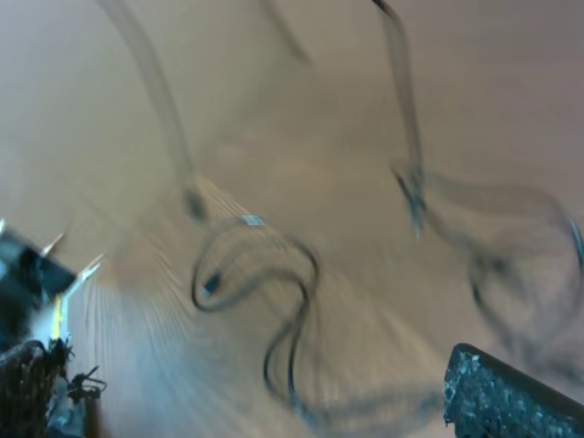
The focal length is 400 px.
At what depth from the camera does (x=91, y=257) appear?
0.917m

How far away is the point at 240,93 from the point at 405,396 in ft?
2.769

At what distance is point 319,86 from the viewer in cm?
83.5

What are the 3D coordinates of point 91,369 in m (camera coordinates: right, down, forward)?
(-0.332, 0.250, 0.628)

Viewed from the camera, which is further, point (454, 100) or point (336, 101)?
point (336, 101)

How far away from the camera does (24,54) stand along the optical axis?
0.734 m

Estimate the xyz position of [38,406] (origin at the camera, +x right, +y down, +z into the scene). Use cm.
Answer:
(-5.5, 4.1, 8.0)

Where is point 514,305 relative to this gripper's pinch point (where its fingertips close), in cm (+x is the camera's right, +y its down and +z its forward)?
(18.2, 3.4, 23.1)

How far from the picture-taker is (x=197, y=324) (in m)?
0.543

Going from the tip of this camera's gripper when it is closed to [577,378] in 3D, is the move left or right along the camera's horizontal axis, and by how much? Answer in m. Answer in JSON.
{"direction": "right", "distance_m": 0.194}

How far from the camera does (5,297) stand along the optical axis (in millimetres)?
2842

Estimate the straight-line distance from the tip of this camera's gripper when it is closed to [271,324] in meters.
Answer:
0.377

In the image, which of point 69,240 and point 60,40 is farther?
point 69,240

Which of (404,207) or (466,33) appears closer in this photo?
(404,207)

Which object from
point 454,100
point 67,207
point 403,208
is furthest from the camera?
point 67,207

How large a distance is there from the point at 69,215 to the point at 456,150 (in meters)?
0.804

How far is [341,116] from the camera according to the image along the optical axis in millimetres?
693

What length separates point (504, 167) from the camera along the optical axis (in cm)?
42.0

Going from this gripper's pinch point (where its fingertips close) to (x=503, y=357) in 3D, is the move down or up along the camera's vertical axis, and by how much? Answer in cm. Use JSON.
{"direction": "down", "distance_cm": 6.7}

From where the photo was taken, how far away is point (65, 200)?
0.848m

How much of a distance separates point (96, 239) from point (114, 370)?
422 millimetres

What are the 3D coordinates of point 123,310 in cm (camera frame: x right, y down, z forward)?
(-30.6, 16.7, 69.4)

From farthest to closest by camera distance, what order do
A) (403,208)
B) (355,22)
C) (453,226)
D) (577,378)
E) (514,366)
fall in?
(355,22), (403,208), (453,226), (514,366), (577,378)

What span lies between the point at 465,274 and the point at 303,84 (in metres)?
0.651

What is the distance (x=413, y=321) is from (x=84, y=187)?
2.570 feet

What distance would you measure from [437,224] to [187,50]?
73.8cm

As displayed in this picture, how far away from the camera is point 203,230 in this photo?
0.714 metres
